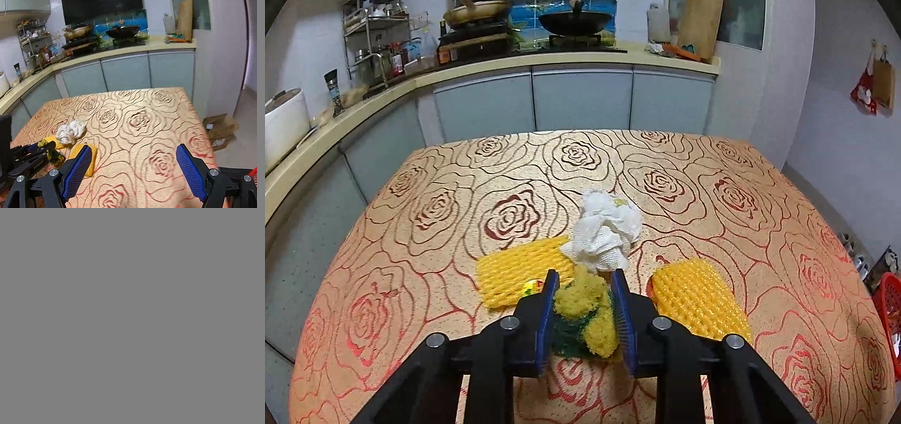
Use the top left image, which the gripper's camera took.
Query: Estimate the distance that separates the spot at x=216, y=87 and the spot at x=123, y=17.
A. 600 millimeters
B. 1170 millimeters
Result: B.
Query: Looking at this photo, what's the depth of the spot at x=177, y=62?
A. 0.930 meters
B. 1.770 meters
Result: A.
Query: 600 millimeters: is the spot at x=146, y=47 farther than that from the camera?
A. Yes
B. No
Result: A.
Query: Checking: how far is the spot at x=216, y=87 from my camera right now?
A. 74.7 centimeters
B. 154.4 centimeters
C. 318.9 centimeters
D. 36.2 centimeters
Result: A.
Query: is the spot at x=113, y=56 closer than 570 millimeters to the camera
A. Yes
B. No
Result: B.
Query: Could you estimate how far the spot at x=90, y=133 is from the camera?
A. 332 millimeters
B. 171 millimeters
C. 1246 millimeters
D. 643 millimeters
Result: A.
